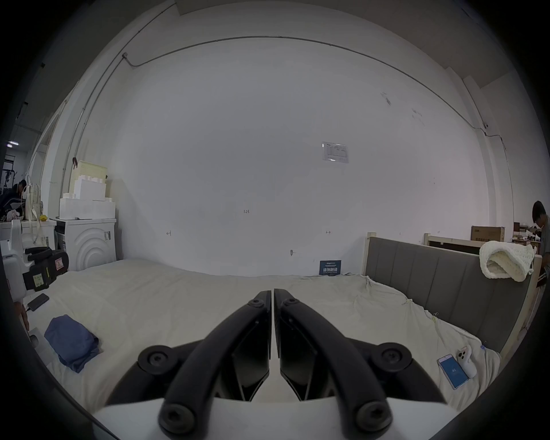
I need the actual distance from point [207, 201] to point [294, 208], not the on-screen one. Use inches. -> about 25.5 inches
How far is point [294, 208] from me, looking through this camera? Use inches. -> about 46.1 inches
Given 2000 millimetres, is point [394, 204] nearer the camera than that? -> yes
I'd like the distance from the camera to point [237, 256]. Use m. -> about 1.155 metres
